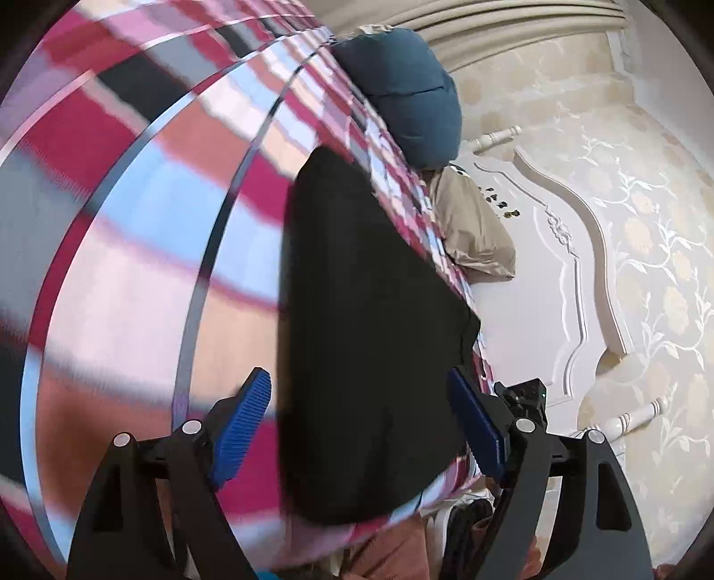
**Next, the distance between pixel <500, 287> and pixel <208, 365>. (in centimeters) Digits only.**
100.3

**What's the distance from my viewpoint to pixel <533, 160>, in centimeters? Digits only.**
100.6

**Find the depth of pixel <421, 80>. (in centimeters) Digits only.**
59.1

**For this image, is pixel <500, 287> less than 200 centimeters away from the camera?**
yes

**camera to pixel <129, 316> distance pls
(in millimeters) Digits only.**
82

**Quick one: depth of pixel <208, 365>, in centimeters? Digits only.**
11.0

